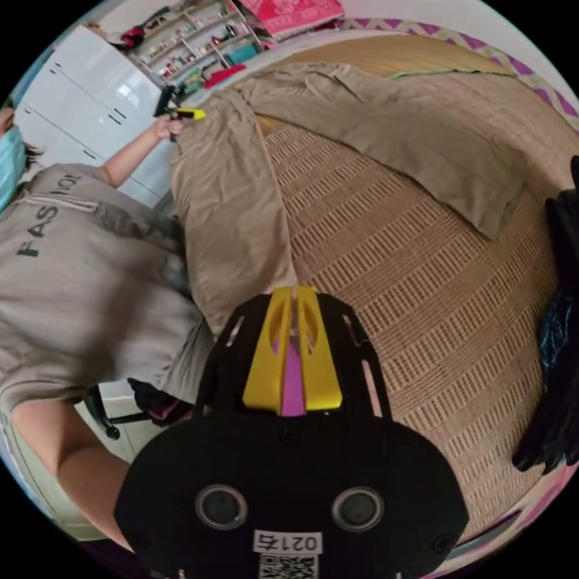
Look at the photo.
Find the depth of the spot at (370, 157). I need it in millimetres. Roughly is fine. Return JSON.
=> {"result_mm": 288}
Distance of the spot at (290, 213) from the lens? I need it in millimetres. Roughly is fine. Return JSON.
=> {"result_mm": 332}
The spot at (405, 207) or the spot at (288, 228), which one's closer? Return JSON.
=> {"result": "spot at (405, 207)"}
Is the spot at (432, 259) less than 100 mm away from where the picture was taken? Return JSON.
=> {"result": false}
depth from camera for the spot at (415, 208)
I need it in millimetres. Roughly is fine. Return JSON.
=> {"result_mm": 239}
So is the spot at (373, 328) further from the camera than 100 mm, would you say? Return JSON.
=> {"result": true}
Distance between the spot at (288, 228) and the spot at (432, 259) please
I need it in millimetres. Roughly is fine. Return JSON.
=> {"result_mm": 239}
